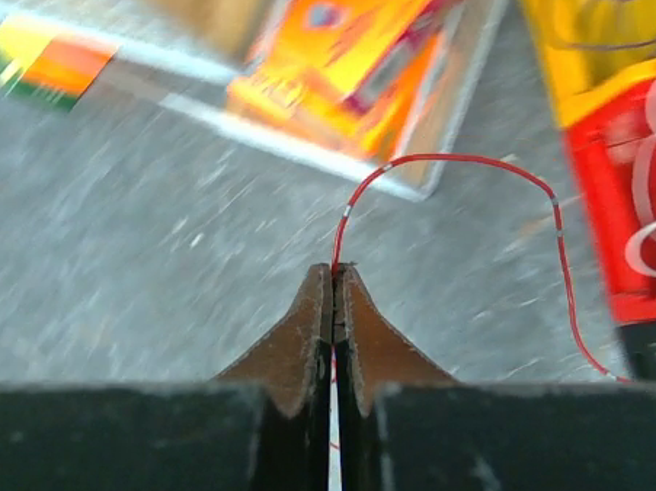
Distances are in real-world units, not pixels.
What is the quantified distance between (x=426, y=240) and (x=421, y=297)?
4.0cm

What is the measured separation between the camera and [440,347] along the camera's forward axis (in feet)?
1.297

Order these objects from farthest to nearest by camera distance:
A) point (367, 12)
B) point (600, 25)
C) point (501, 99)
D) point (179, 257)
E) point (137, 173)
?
point (137, 173) → point (179, 257) → point (501, 99) → point (600, 25) → point (367, 12)

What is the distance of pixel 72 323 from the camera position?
54.7cm

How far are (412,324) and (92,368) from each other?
30.6 cm

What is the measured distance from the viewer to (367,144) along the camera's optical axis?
37.1cm

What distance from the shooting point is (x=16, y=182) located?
60.5cm

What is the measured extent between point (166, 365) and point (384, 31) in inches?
13.37

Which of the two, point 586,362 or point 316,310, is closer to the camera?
point 316,310

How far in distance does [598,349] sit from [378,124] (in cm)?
19.9

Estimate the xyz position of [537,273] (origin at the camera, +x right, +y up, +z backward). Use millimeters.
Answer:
(138, -18, -372)

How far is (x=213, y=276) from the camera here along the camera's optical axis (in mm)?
482

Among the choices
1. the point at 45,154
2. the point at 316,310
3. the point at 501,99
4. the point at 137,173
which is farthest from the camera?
the point at 45,154

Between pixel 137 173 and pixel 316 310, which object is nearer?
pixel 316 310

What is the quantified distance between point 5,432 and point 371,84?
0.948ft

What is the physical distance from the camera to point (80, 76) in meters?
0.559

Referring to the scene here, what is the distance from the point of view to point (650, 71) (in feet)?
0.937

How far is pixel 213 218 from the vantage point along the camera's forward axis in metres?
0.489

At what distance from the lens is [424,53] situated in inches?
12.73

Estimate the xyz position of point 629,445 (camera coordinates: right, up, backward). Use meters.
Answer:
(0.017, -0.011, -0.032)

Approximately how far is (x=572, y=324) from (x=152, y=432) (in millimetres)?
368

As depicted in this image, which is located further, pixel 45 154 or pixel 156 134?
pixel 45 154

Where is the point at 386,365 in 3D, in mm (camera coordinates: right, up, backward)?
(9, -17, -84)
